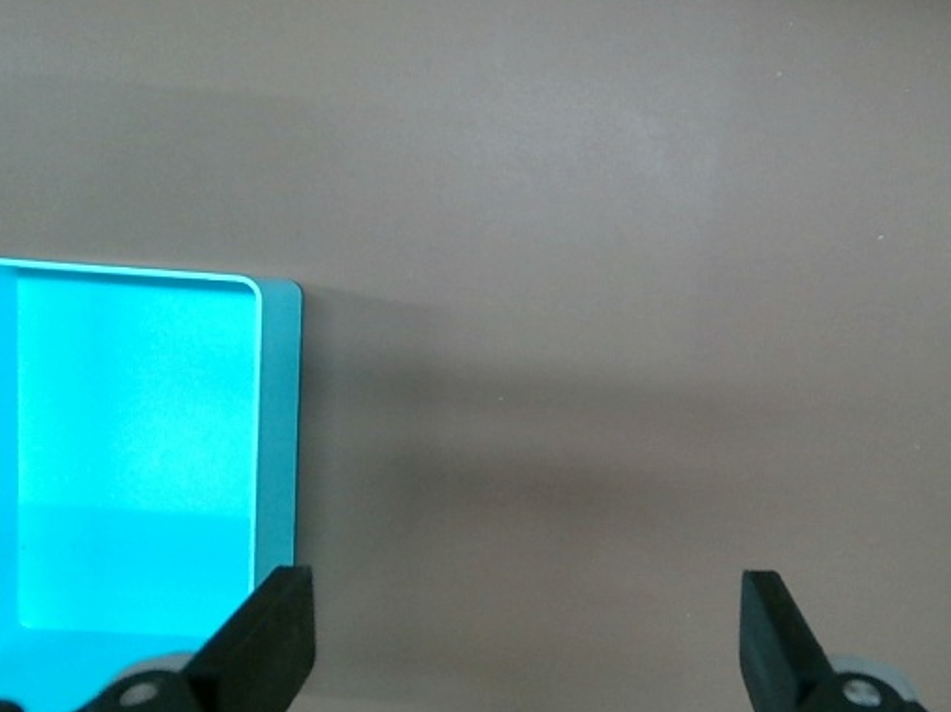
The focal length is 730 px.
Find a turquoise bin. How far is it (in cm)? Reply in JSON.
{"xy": [135, 391], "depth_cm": 57.4}
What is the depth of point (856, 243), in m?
0.57
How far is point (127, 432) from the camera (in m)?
0.58
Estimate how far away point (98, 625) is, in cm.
58.7
